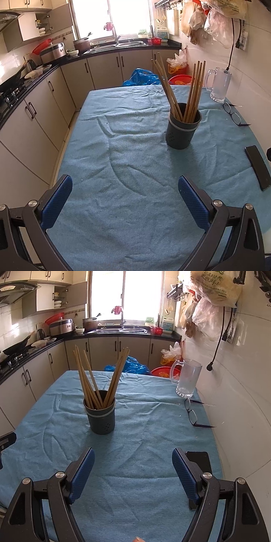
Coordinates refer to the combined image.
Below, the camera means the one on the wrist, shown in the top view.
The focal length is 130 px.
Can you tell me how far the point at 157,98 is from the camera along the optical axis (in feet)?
1.664

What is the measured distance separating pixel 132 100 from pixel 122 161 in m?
0.278

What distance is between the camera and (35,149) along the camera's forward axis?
0.794 metres

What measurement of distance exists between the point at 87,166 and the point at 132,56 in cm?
131.8

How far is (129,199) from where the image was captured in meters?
0.253

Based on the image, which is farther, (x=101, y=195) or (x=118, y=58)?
(x=118, y=58)

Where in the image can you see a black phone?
(258, 167)

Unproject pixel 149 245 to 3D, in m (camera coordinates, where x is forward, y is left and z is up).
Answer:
(0.178, -0.033, -0.212)

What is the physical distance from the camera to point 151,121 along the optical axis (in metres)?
0.418

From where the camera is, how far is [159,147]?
0.344m

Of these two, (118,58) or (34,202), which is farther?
(118,58)

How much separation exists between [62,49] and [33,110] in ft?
2.887

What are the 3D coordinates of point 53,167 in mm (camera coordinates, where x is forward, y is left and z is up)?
(1029, 792, -308)

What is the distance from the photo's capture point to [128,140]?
1.199 ft

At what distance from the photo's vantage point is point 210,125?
39.4 centimetres

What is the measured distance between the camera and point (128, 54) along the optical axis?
3.941ft

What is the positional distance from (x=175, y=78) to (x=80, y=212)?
1028 mm

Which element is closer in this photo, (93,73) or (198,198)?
(198,198)
